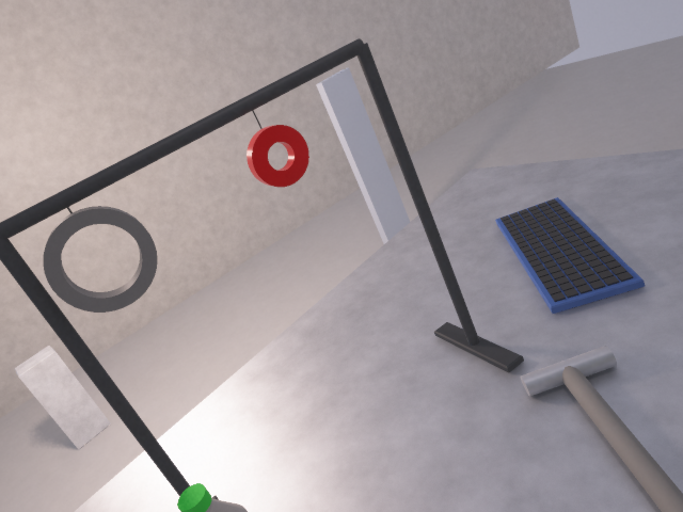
less depth (the hammer at (609, 422) vs the keyboard at (566, 256)): The hammer
the point at (596, 293) depth estimate: 77.9 cm
sensor-to-point at (661, 504) distance: 48.3 cm
camera distance difference the point at (349, 291) vs the point at (429, 470): 48.7 cm
the point at (109, 293) z distance from camera: 52.2 cm
distant one of the point at (121, 163), the point at (430, 286): The point at (430, 286)
distance the point at (661, 504) to the keyboard at (566, 256): 47.2 cm
